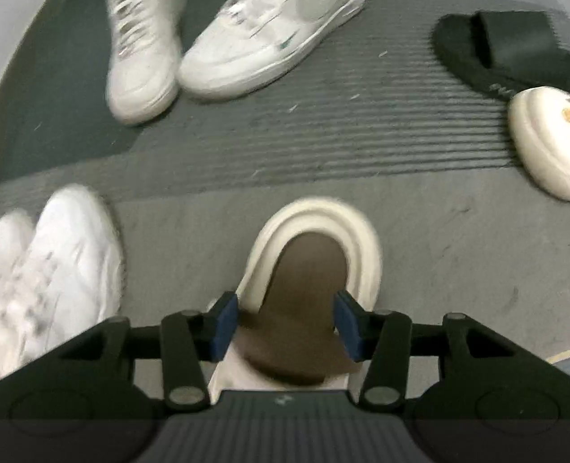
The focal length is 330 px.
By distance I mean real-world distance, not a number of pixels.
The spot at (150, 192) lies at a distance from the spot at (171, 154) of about 4.7 centimetres.
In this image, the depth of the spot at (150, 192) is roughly 32.8 centimetres.
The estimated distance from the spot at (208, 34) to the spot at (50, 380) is 35.5 centimetres.
